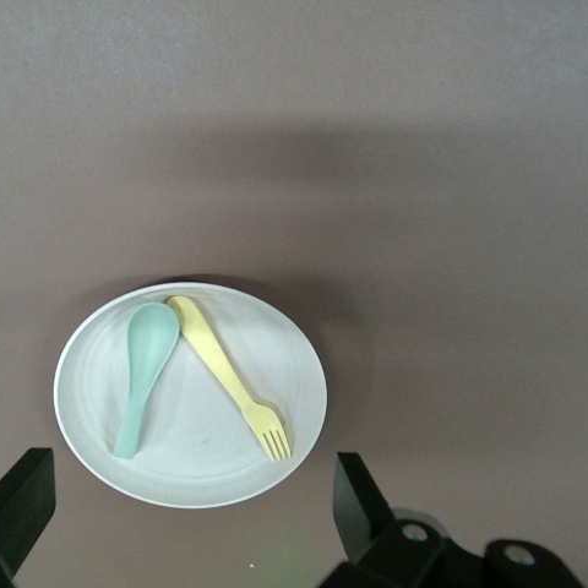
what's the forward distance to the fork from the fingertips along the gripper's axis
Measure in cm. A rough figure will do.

19 cm

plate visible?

Yep

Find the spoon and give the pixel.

(142, 376)

